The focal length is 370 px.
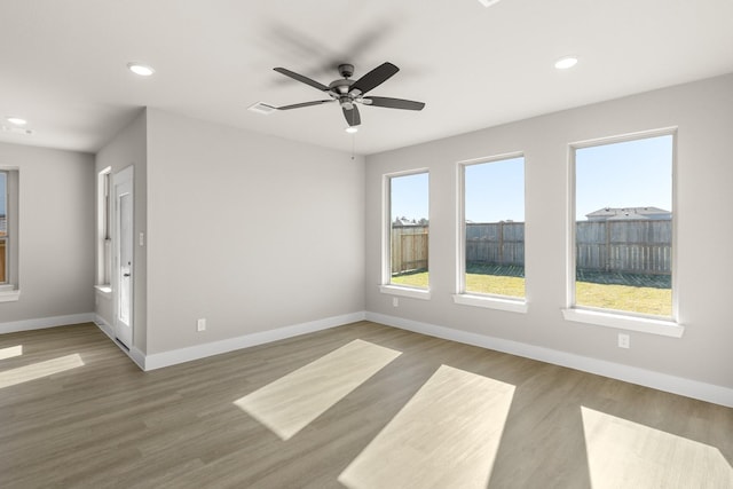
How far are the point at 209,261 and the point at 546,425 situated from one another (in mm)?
3575

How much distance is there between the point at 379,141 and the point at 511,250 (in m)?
2.22

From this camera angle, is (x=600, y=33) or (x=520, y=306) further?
(x=520, y=306)

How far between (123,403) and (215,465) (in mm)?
1326

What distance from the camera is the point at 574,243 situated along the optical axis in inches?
150

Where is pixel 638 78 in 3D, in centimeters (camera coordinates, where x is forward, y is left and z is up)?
(299, -222, 136)

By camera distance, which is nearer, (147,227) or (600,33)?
(600,33)

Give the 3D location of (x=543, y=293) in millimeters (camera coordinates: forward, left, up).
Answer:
(3932, -1901, -529)

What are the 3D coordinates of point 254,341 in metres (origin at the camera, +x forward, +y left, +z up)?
(4.47, 1.36, -1.19)

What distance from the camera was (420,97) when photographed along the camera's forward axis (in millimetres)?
3406

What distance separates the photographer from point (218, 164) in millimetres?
4172

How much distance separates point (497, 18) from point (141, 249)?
3.75 m

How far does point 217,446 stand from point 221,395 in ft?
2.57

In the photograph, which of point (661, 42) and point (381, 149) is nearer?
point (661, 42)

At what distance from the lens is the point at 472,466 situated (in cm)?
213

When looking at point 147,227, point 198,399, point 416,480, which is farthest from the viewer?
point 147,227

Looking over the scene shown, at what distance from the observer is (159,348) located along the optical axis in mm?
3729

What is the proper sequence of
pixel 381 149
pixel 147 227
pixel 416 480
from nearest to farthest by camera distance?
pixel 416 480 < pixel 147 227 < pixel 381 149

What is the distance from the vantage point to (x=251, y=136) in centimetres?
447

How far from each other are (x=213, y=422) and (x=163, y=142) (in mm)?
2753

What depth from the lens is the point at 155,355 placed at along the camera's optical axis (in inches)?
145

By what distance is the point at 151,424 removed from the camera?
260 centimetres

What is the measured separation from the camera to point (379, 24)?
7.34 feet
